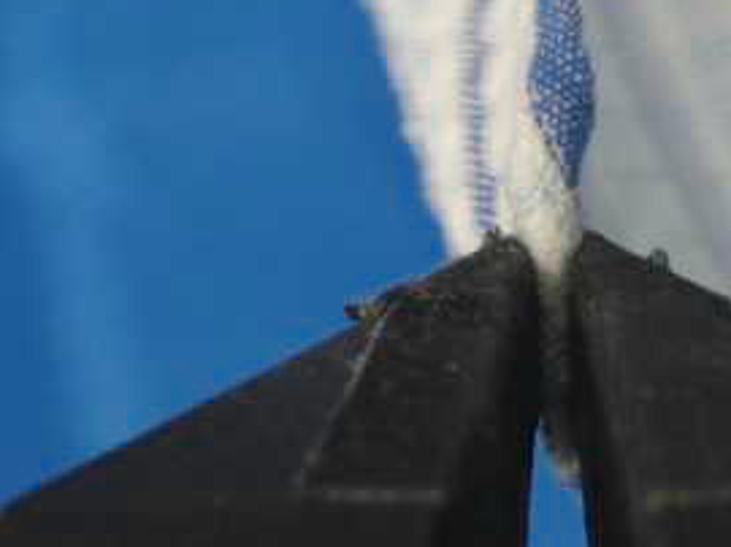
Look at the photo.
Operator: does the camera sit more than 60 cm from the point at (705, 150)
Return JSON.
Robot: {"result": false}
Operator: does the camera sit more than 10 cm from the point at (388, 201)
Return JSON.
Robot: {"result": true}
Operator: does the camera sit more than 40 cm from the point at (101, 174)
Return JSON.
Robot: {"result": false}
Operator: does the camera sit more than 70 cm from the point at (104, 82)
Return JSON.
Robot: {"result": false}
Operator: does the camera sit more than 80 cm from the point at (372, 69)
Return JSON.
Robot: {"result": false}
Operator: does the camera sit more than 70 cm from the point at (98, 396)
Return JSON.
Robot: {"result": false}
